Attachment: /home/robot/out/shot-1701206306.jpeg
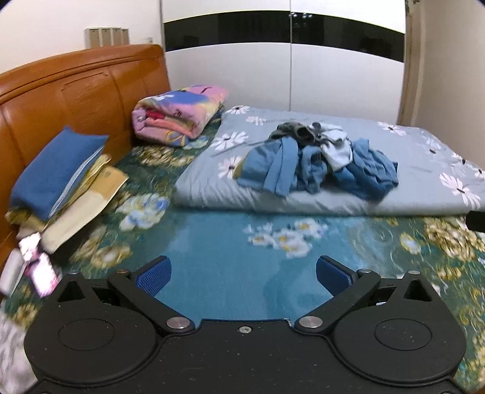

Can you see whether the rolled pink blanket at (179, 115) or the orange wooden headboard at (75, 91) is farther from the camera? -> The rolled pink blanket
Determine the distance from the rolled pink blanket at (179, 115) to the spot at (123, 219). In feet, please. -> Approximately 2.2 feet
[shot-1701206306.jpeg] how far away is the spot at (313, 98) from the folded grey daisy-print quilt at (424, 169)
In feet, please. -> Approximately 4.0 feet
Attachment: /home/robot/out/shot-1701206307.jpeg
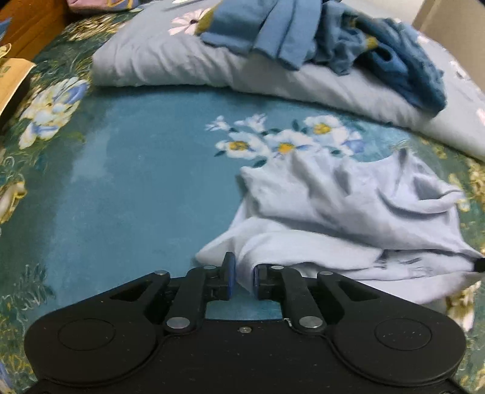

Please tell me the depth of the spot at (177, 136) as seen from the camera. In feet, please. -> Approximately 1.0 feet
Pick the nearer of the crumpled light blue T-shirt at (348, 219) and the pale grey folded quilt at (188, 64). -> The crumpled light blue T-shirt
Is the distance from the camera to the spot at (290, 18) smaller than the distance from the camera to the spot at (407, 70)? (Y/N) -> Y
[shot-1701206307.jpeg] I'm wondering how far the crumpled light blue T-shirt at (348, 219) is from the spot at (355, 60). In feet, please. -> Approximately 1.1 feet
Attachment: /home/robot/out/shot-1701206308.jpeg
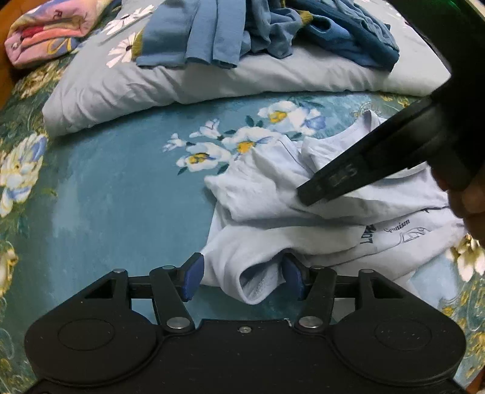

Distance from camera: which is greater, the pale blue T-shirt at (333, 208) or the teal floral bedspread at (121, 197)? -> The teal floral bedspread
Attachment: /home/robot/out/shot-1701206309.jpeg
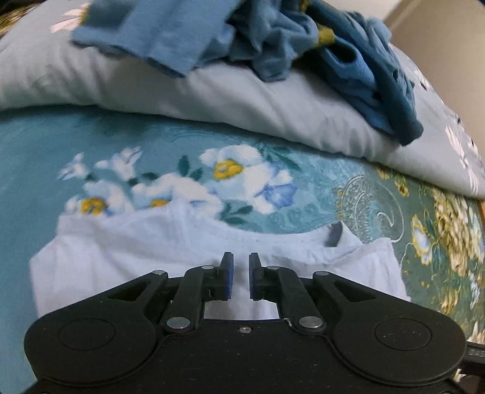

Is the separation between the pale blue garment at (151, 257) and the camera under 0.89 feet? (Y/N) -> Y
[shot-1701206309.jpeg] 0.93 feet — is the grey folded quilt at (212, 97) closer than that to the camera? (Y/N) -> Y
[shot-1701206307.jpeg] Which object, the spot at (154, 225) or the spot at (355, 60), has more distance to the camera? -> The spot at (355, 60)
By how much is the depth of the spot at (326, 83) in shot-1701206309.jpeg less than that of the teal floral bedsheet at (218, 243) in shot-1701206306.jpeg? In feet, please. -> 1.1 feet
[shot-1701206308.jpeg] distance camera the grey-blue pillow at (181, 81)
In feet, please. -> Approximately 1.0 feet
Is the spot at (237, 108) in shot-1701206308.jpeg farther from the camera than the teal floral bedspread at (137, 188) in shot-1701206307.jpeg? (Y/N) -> Y
